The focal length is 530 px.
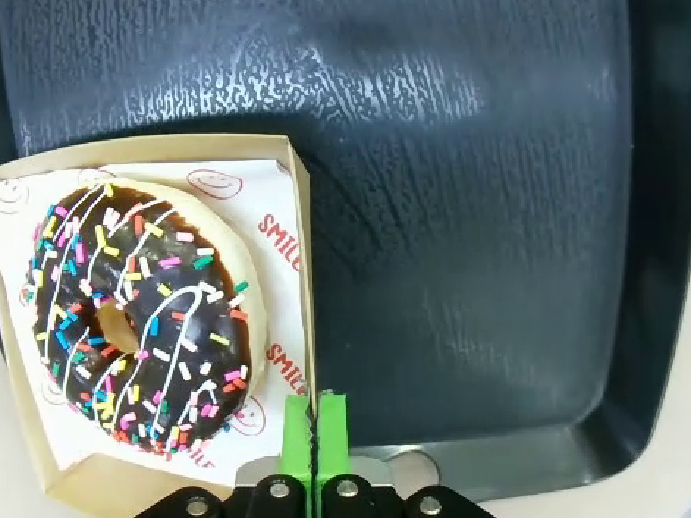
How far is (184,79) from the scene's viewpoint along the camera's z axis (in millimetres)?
182

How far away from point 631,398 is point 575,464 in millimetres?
42

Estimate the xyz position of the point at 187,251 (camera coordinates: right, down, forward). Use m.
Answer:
(-0.044, -0.002, 0.144)

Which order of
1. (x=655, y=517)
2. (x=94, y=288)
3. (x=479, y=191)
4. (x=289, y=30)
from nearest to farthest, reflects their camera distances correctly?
(x=94, y=288), (x=289, y=30), (x=479, y=191), (x=655, y=517)

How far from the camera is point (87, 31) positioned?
0.570ft

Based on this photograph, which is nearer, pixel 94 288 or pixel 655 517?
pixel 94 288

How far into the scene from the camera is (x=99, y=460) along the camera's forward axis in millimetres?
184

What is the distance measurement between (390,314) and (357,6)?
0.120 meters

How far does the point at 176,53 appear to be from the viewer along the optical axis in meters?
0.179

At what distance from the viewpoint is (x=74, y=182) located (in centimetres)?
15.6

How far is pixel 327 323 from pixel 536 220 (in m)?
0.094

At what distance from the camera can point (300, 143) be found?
19.1 centimetres

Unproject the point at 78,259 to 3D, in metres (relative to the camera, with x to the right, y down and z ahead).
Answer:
(-0.083, -0.001, 0.152)

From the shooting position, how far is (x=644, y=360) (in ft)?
0.682

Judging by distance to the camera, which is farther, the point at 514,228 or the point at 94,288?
the point at 514,228

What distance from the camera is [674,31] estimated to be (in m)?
0.160

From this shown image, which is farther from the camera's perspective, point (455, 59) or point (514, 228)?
point (514, 228)

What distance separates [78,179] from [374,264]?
114 millimetres

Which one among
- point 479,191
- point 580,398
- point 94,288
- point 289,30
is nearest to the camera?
point 94,288

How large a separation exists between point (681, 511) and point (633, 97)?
10.44 inches

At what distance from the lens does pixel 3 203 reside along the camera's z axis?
16.3cm

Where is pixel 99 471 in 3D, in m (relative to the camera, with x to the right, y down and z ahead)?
(-0.097, 0.084, 0.184)

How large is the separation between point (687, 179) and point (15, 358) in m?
0.267
